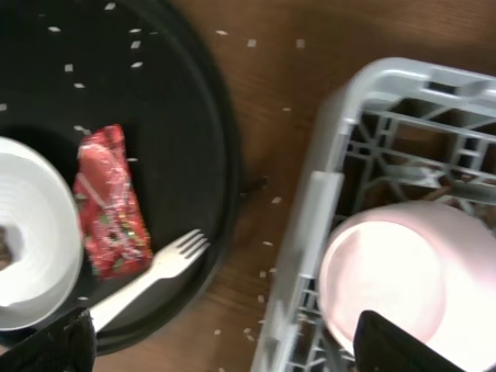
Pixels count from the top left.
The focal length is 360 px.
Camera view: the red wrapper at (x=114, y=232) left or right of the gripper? left
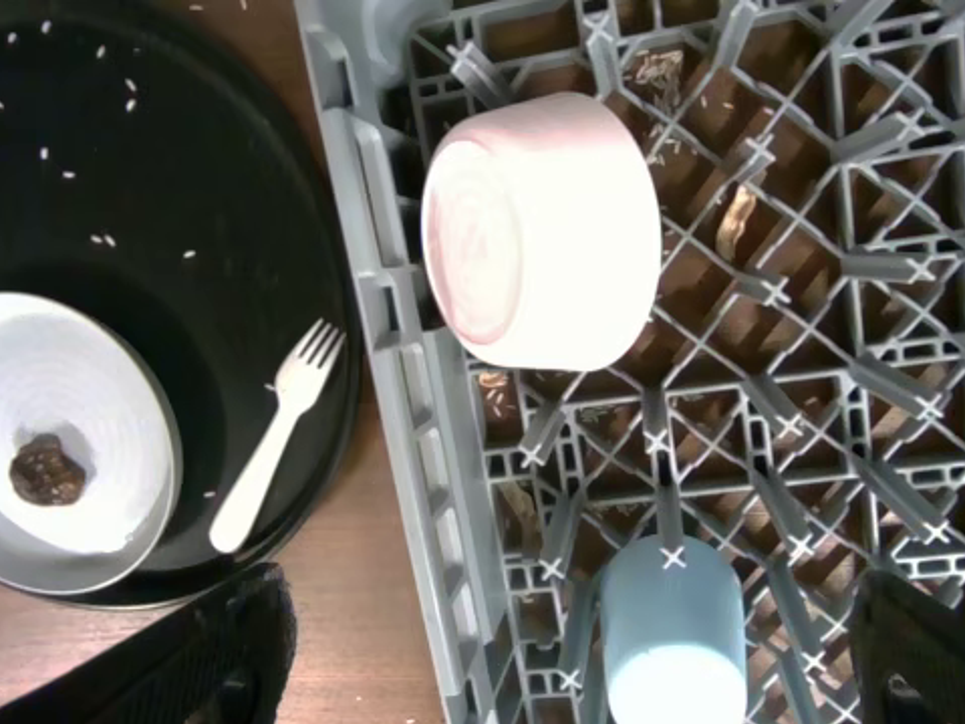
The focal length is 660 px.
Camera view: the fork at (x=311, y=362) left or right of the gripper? left
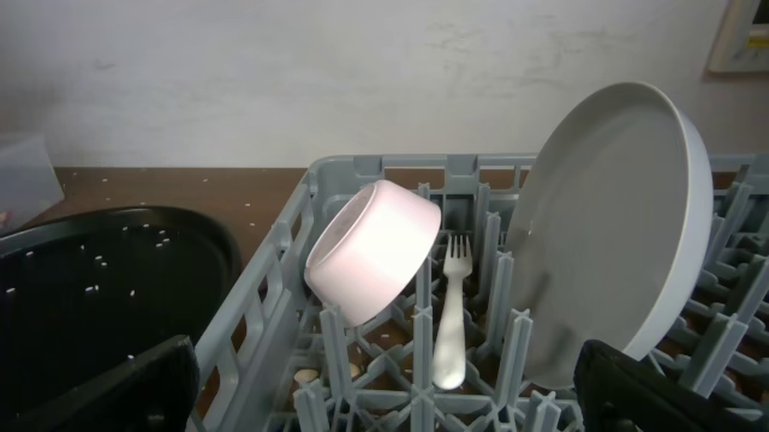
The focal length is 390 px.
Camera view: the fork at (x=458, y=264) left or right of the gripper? right
